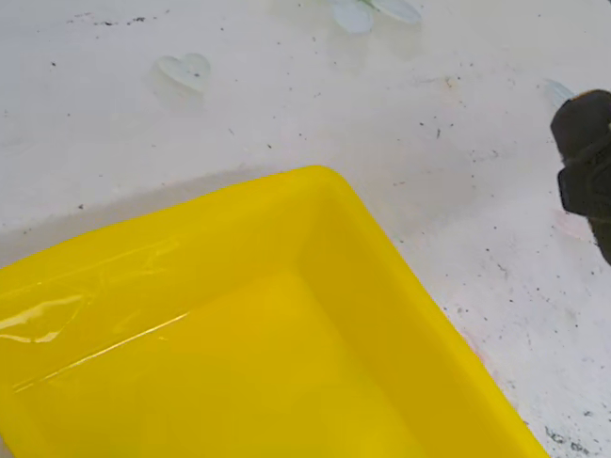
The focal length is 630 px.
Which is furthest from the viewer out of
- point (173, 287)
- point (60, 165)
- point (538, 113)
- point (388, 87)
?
point (538, 113)

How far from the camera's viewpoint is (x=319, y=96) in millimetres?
481

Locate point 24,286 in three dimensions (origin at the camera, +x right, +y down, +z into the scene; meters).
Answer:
(-0.100, 0.022, 0.258)

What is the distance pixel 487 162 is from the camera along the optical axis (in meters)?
0.489

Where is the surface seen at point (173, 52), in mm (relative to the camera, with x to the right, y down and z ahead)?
(-81, -106, 466)

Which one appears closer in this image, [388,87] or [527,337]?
[527,337]

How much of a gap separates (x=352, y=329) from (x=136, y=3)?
271mm

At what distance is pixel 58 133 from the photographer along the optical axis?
0.402 meters

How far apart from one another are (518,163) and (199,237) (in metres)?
0.300

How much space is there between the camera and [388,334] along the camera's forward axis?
1.059ft

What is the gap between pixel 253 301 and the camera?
35.8 cm

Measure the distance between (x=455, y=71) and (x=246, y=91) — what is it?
190 mm

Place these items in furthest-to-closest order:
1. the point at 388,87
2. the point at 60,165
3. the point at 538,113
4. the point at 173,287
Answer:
the point at 538,113
the point at 388,87
the point at 60,165
the point at 173,287

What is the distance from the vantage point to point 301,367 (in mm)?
341

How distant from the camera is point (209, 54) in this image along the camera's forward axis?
0.475m

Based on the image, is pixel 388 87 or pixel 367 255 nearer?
pixel 367 255

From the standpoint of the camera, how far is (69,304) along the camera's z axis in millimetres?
279

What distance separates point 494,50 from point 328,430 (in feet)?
1.298

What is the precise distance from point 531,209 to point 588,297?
0.079 metres

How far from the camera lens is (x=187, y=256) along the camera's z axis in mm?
304

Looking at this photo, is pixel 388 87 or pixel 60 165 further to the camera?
pixel 388 87

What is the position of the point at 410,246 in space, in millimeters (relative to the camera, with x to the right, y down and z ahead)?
(71, 12, 418)

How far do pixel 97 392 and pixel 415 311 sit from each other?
0.497 ft
